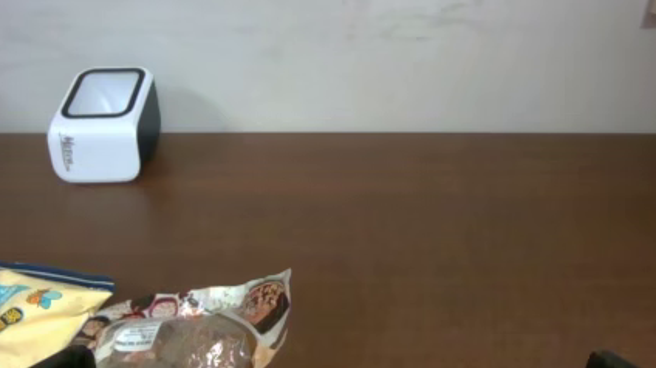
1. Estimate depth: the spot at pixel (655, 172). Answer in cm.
52.8
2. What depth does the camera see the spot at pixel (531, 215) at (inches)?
18.0
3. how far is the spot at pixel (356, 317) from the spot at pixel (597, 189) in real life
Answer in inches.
12.1
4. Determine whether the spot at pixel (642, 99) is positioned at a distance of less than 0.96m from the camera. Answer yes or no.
Yes.
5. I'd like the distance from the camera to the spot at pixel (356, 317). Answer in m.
0.347
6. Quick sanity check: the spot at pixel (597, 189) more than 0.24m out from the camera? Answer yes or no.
Yes.
